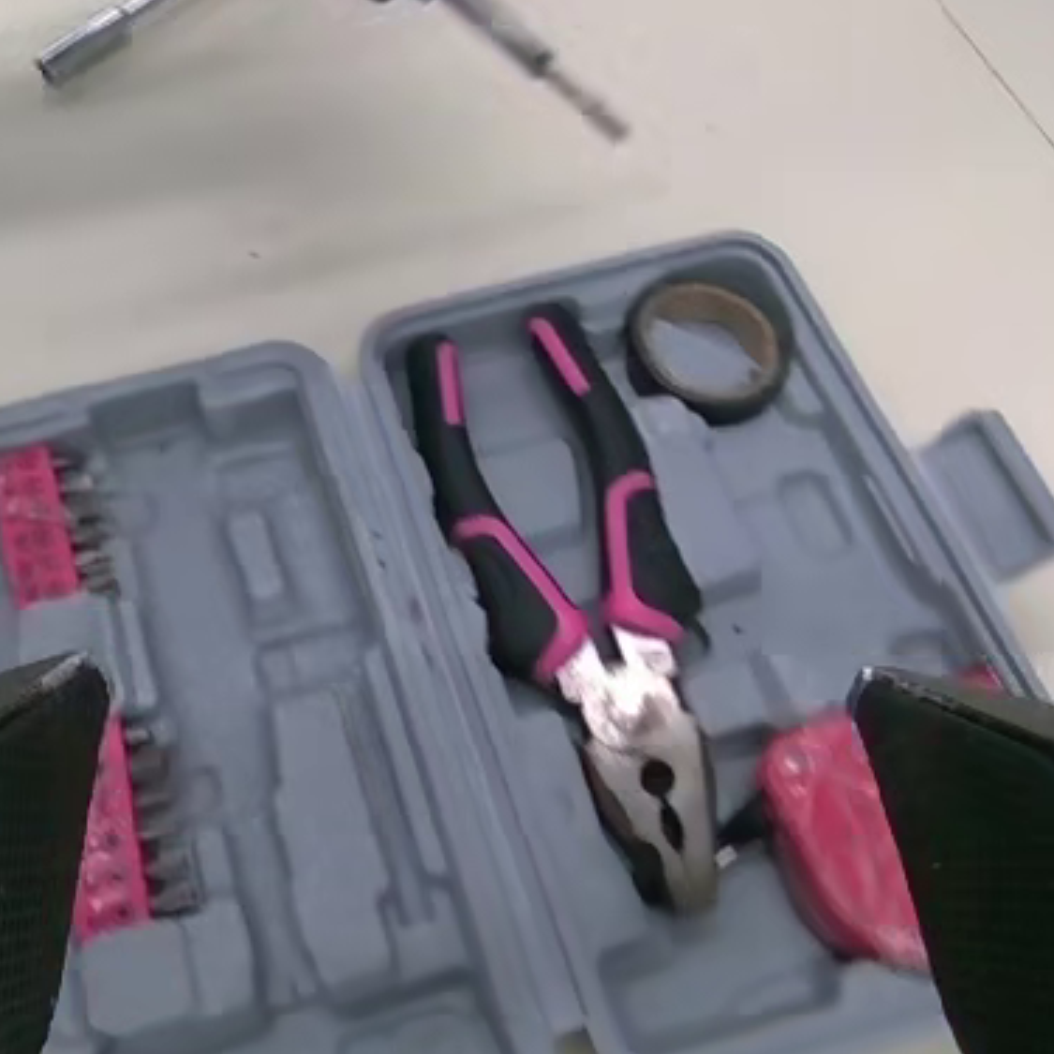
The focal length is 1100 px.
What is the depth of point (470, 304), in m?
0.281
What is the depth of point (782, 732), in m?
0.236
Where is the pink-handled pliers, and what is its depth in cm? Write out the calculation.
Location: (647, 765)
Edges: (490, 651), (690, 575)
Span in pixels = √((690 - 490)² + (651 - 575)²) = 214 px
Real span ≈ 4.8 cm
Distance from the camera = focal length × real span / span in pixels = 1100 × 4.8 / 214 = 24.7 cm
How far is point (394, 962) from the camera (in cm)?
21.8
